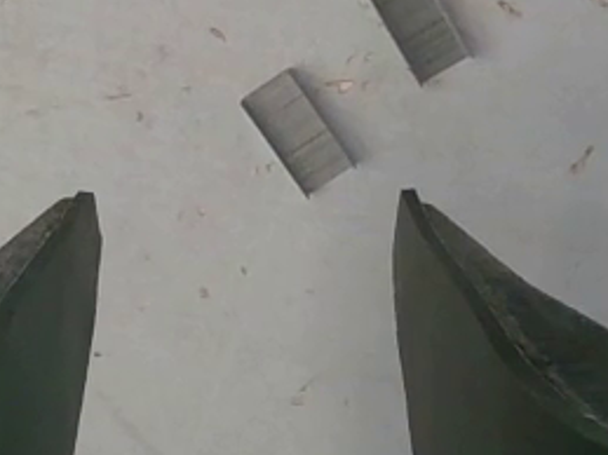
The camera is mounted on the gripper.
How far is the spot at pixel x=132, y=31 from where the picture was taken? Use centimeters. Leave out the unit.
21.7
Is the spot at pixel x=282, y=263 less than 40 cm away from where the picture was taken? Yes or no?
yes
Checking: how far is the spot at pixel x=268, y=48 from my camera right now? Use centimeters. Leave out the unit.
21.8
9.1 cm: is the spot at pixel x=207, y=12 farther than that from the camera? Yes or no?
yes
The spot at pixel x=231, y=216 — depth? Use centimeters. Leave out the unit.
22.9
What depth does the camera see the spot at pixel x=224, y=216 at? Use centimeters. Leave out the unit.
22.9
